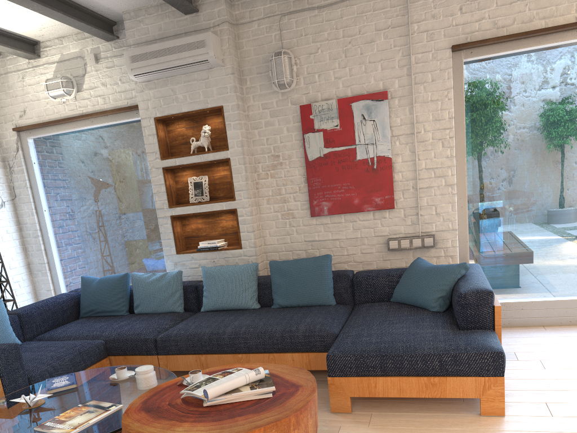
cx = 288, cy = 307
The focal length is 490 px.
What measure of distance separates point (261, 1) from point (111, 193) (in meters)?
2.32

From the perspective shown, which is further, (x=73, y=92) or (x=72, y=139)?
(x=72, y=139)

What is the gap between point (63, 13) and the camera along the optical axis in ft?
12.6

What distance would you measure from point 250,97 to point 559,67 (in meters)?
2.48

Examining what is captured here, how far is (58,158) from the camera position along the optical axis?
5142 millimetres

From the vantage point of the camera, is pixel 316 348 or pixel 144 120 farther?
pixel 144 120

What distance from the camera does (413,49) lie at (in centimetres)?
391

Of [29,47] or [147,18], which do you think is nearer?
[147,18]

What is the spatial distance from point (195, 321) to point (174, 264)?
40.2 inches

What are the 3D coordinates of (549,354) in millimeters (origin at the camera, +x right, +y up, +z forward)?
(1900, -336, 3574)

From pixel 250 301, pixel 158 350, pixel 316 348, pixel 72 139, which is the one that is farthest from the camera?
pixel 72 139

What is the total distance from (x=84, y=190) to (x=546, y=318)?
4.63 metres

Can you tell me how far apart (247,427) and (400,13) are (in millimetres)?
3527

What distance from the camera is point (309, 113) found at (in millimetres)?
4215

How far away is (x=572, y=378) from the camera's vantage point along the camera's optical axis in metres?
3.14

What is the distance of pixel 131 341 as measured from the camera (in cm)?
385

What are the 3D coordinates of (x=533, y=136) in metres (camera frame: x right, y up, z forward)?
(1.95, 1.37, 3.92)

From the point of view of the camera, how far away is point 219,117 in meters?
4.47

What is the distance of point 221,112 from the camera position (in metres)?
4.45

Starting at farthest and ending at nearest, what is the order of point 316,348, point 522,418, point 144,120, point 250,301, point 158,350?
point 144,120
point 250,301
point 158,350
point 316,348
point 522,418

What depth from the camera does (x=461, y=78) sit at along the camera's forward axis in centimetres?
390

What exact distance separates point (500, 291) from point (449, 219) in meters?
0.79

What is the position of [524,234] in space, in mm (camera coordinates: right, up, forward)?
(1981, 614, 4116)
